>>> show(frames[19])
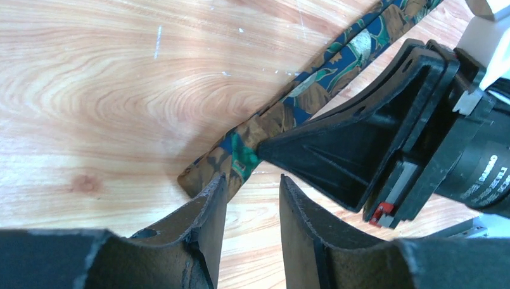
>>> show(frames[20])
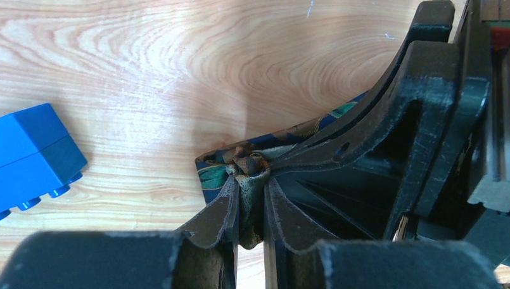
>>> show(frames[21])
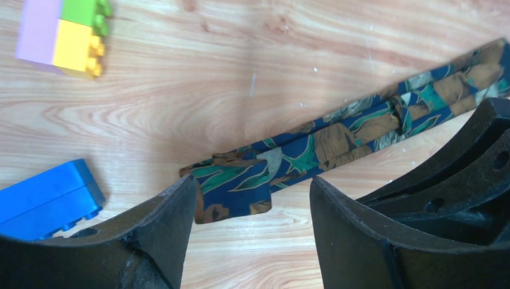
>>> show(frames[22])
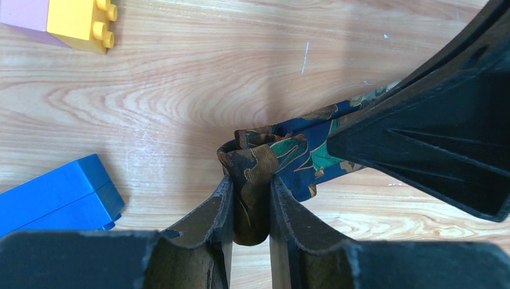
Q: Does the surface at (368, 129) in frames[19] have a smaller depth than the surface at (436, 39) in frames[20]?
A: No.
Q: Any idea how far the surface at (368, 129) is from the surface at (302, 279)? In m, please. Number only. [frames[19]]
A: 0.106
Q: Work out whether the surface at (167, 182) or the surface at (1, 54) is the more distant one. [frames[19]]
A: surface at (167, 182)
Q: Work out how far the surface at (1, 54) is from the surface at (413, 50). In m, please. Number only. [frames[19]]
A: 0.213
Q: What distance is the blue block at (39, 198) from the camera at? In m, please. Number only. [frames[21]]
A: 0.181
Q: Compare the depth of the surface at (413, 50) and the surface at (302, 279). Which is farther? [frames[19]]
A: surface at (413, 50)
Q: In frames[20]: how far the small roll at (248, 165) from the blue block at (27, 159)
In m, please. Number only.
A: 0.101
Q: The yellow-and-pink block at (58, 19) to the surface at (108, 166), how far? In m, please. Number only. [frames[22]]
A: 0.086
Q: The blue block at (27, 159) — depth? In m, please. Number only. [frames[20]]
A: 0.123
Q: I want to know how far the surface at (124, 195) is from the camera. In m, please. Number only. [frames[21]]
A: 0.227
